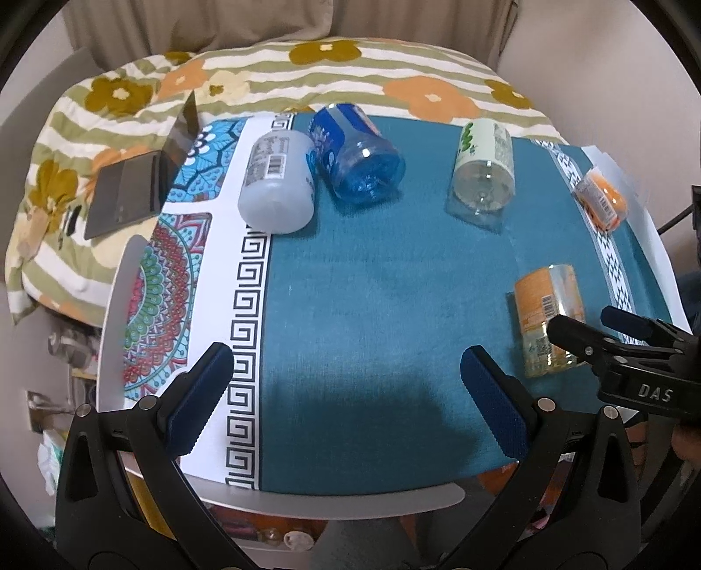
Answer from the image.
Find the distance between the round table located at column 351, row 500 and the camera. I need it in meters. 0.135 m.
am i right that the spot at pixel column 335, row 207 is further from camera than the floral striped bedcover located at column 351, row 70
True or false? False.
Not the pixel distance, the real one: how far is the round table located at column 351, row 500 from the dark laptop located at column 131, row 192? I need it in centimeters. 70.6 cm.
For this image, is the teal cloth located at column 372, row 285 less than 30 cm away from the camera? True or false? True.
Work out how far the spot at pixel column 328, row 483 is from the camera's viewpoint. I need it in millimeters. 143 mm.
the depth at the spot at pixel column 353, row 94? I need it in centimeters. 63.6 cm.
